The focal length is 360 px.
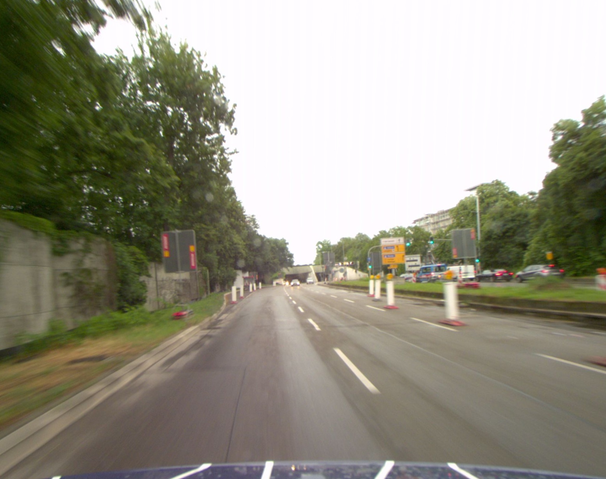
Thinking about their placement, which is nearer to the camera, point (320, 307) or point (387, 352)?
point (387, 352)

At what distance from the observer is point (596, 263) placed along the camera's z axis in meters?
36.4

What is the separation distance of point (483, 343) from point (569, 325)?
4.54 meters

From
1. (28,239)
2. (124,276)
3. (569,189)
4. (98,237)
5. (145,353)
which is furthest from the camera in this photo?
(569,189)

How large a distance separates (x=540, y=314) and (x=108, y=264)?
17.1 metres

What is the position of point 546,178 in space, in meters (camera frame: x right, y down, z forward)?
(23.67, -5.65, 38.61)

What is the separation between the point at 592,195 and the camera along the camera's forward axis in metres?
34.6

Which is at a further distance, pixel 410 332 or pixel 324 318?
pixel 324 318

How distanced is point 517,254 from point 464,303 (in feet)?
123

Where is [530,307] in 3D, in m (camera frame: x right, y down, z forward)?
(7.97, 2.51, 13.27)

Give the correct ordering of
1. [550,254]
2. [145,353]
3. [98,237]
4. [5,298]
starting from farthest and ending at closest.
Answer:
[550,254] → [98,237] → [5,298] → [145,353]

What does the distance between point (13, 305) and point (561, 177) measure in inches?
1622

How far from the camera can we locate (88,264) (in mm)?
14245

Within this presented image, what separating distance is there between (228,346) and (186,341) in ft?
4.41

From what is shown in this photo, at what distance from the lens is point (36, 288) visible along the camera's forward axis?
10306 mm

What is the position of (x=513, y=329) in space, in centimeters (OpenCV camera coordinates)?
(587, 258, 1041)

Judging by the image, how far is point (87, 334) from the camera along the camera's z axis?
9.90 metres

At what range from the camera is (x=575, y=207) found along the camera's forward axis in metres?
42.7

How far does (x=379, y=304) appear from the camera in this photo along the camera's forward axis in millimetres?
20435

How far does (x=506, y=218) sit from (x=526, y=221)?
7.29 feet

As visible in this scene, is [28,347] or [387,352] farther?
[28,347]

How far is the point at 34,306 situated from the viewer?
33.1ft

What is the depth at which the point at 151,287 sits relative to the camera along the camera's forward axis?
2649 cm
